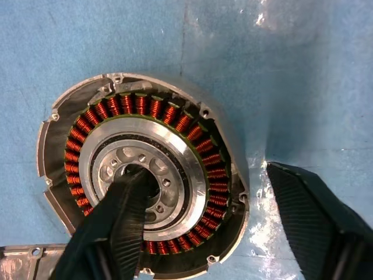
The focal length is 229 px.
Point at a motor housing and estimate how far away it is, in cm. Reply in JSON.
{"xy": [173, 156], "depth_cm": 9.3}
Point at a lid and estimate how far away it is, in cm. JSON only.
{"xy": [33, 251], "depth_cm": 10.7}
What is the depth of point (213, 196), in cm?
9.9
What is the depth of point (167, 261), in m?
0.113
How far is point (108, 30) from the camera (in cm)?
11.7
